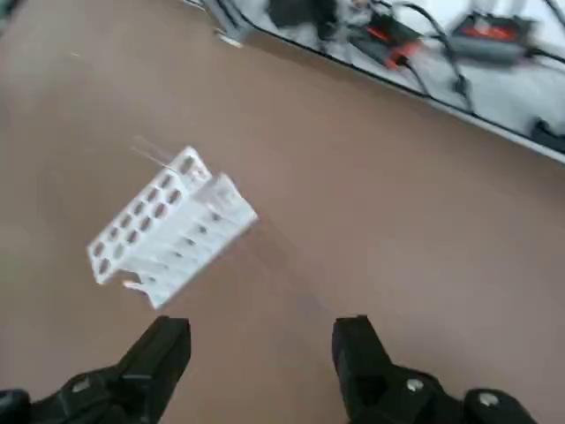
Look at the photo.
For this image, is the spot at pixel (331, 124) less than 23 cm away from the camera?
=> No
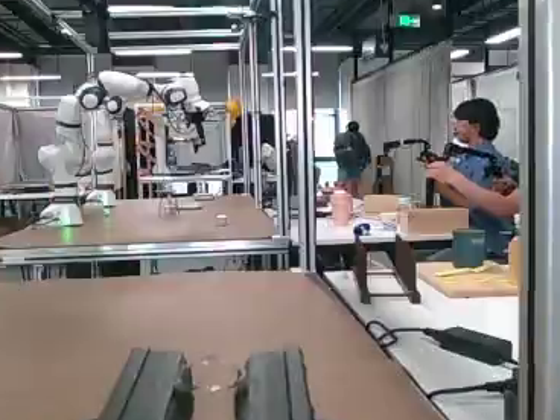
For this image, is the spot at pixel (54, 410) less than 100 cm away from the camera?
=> Yes
